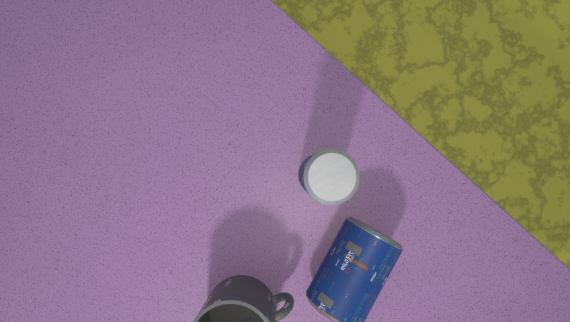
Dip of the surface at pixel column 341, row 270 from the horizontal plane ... 36 deg
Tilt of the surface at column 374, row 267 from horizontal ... 11 deg
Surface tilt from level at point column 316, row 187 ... 0 deg
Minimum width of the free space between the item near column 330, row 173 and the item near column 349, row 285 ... 3.3 cm
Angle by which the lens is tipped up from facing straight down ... 1 deg
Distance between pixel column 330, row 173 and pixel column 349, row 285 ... 14.0 cm
